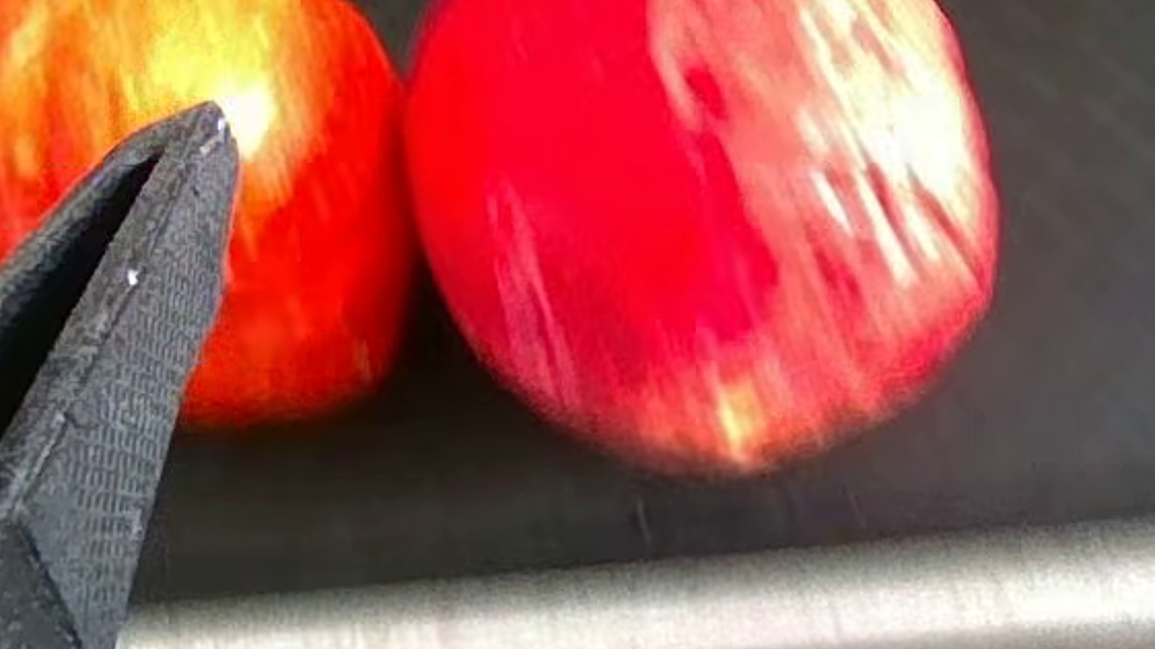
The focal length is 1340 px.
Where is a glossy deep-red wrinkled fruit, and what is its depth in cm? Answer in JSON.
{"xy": [688, 120], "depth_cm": 15.5}
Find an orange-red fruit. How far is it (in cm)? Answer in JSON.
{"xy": [141, 17], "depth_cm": 17.6}
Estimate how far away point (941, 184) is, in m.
0.159
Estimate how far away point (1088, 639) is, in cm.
19.4
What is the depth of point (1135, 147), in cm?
22.2
